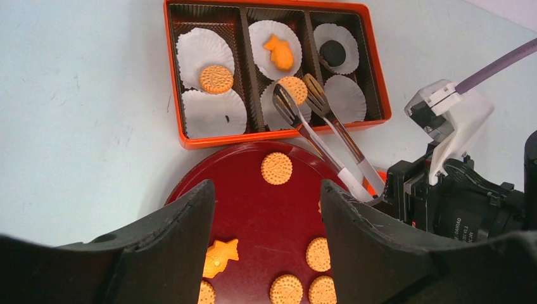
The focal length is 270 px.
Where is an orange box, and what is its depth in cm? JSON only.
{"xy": [215, 140], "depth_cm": 34.2}
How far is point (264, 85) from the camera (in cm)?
42.5
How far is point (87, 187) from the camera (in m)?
0.337
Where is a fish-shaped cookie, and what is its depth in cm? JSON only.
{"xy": [279, 52], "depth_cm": 42.8}
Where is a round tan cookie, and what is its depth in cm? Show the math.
Location: (216, 79)
Endpoints: (199, 79), (233, 79)
Span in pixels = 233 − 199 = 34 px
Real span ≈ 4.8 cm
Distance from the camera = focal length × real span / span in pixels = 270 × 4.8 / 34 = 38.1 cm
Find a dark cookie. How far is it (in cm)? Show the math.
Location: (332, 53)
Endpoints: (324, 43), (342, 63)
Span in pixels = √((342 − 324)² + (63 − 43)²) = 27 px
Real span ≈ 4.5 cm
Distance from the camera = focal length × real span / span in pixels = 270 × 4.5 / 27 = 45.0 cm
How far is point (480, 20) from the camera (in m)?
0.617
